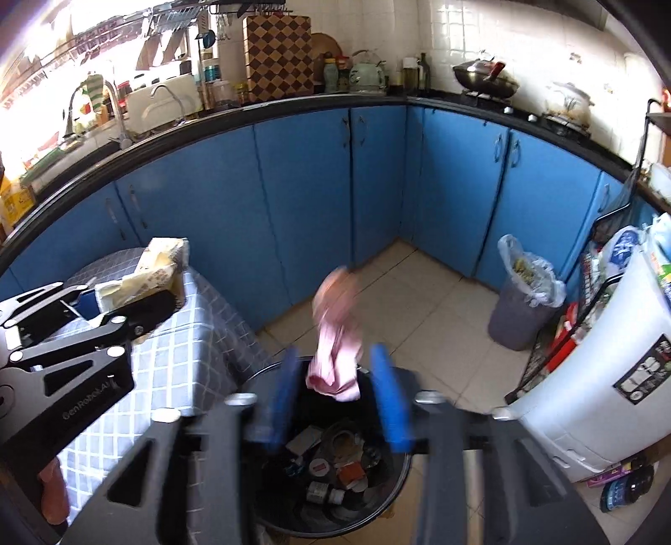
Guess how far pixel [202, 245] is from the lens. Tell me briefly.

The camera sees pixel [202, 245] at a depth of 64.1 centimetres.

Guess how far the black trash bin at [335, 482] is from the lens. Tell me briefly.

The camera sees the black trash bin at [335, 482] at a depth of 37.3 centimetres.

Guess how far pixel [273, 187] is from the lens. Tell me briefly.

The camera sees pixel [273, 187] at a depth of 71.0 centimetres.

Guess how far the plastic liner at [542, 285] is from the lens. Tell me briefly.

The camera sees the plastic liner at [542, 285] at a depth of 67.9 centimetres.

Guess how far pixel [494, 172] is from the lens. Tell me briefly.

The camera sees pixel [494, 172] at a depth of 77.8 centimetres.

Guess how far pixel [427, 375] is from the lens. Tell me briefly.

The camera sees pixel [427, 375] at a depth of 83.7 centimetres.

